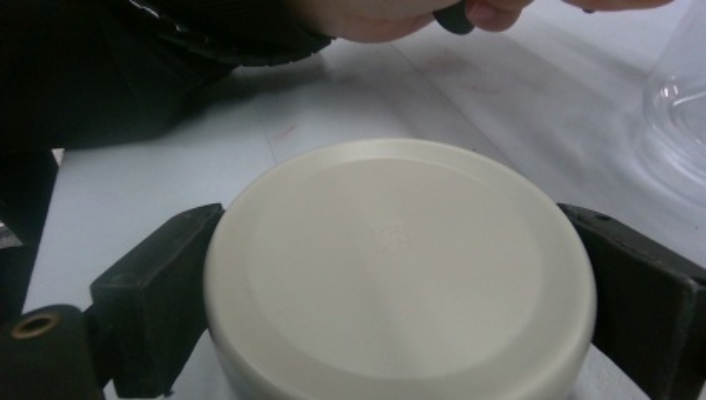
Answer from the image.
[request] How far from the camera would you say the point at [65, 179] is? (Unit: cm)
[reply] The distance from the camera to the point at [65, 179] is 18.1 cm.
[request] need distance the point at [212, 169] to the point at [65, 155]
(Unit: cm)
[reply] distance from the point at [212, 169] to the point at [65, 155] is roughly 9.0 cm
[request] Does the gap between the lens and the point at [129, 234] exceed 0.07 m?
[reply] Yes.
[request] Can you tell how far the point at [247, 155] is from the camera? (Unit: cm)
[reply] The point at [247, 155] sits 17.6 cm from the camera.
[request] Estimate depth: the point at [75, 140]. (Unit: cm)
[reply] Along the camera's viewing axis, the point at [75, 140] is 19.1 cm out.
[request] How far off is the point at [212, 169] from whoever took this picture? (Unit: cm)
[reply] The distance between the lens and the point at [212, 169] is 17.2 cm.
